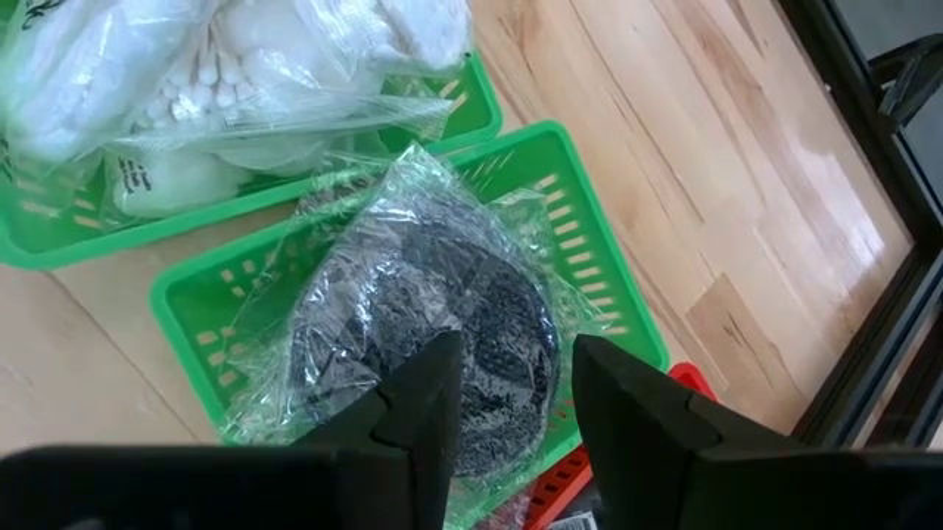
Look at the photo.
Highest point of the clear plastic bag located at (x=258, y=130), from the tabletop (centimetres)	7.5
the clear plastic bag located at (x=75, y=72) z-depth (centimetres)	11.8
